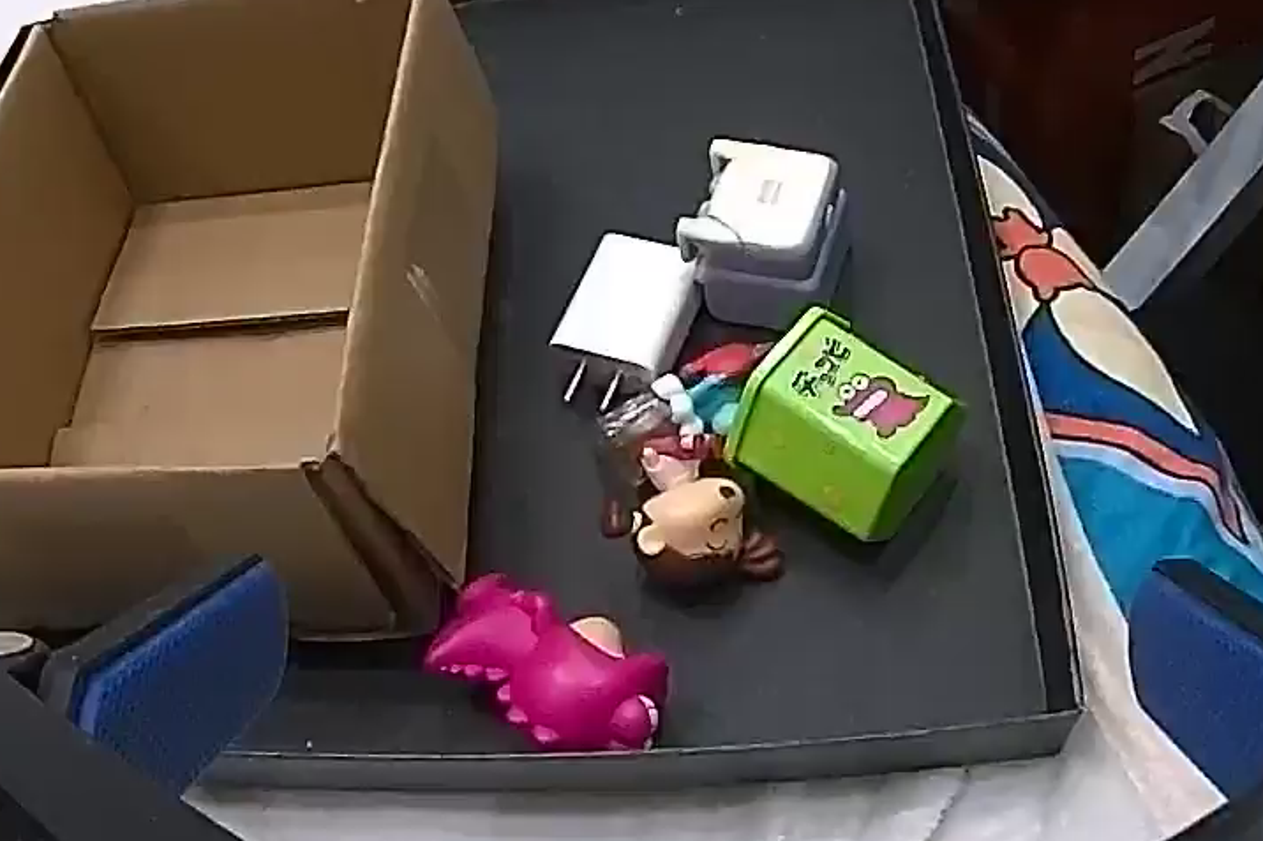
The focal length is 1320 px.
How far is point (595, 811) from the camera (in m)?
0.325
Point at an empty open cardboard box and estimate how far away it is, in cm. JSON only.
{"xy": [209, 305], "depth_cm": 44.1}
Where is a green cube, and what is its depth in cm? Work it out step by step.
Position in the image: (844, 420)
Opposite edges: (794, 500), (891, 356)
Size in pixels = √((891 - 794)² + (500 - 356)²) = 174 px
Real size ≈ 4.7 cm
Distance = focal length · real size / size in pixels = 1320 · 4.7 / 174 = 35.7 cm
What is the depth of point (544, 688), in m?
0.316
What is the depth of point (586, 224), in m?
0.458
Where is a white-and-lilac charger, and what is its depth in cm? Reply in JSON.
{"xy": [768, 226], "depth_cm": 39.2}
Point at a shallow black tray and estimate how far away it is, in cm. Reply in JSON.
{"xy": [844, 76], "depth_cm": 48.9}
